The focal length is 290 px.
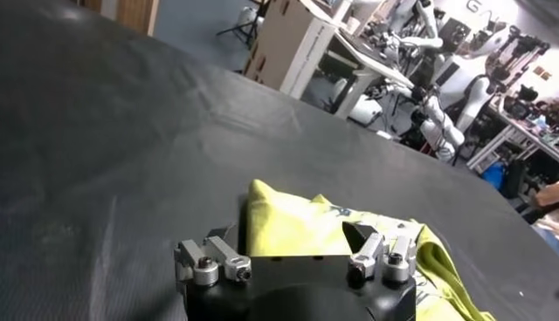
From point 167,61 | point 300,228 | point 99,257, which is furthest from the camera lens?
point 167,61

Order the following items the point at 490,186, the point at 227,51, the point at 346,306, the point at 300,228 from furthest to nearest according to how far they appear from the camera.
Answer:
1. the point at 227,51
2. the point at 490,186
3. the point at 300,228
4. the point at 346,306

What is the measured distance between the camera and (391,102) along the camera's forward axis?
4.239m

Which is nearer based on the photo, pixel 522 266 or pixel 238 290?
pixel 238 290

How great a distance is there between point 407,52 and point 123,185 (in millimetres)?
3294

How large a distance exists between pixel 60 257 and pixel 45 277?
15 mm

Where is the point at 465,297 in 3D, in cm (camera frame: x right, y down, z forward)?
(21.5, 15.8, 33.0)

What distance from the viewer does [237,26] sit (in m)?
3.493

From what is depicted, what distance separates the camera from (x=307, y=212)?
0.307 meters

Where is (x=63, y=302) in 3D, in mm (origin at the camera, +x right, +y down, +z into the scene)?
(-142, 93, 187)

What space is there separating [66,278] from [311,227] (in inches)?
7.98

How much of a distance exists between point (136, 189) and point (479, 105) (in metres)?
2.062

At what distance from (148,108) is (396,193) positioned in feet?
1.410

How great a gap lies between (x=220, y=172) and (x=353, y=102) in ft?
4.709

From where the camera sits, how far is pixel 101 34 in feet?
1.487

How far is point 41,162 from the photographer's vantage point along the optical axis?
0.250 m

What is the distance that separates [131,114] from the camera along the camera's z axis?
0.349 metres

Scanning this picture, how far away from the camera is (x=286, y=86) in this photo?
1.267 m

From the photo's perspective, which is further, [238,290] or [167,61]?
[167,61]

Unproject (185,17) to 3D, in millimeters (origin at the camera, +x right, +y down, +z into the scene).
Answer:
(-1013, -1544, 3067)

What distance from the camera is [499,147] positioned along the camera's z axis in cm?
354.8

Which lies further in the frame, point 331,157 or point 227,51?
point 227,51

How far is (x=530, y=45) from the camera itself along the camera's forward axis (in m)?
2.095
